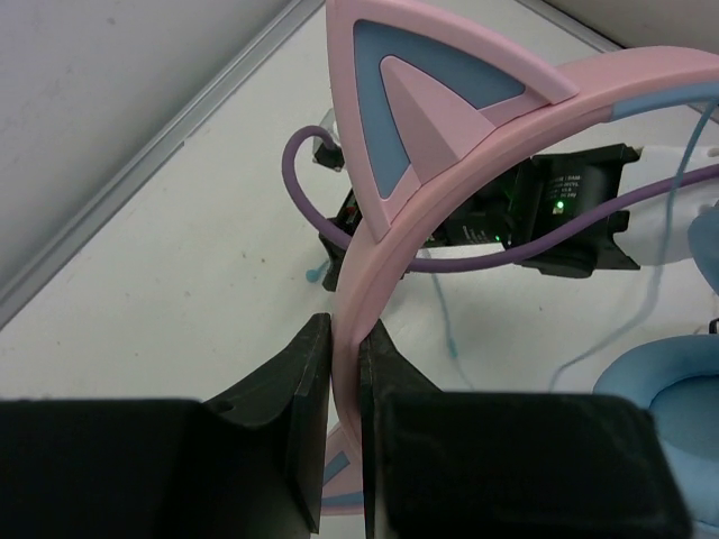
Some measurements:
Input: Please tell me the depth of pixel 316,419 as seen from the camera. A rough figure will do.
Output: Looks like 10 centimeters.
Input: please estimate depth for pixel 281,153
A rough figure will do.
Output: Approximately 61 centimeters.
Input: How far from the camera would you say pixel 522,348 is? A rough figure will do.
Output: The depth is 53 centimeters.
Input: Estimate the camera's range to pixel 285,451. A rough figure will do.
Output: 7 centimeters.
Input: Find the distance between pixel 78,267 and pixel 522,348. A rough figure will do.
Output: I'd say 59 centimeters.
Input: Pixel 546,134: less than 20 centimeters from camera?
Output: yes
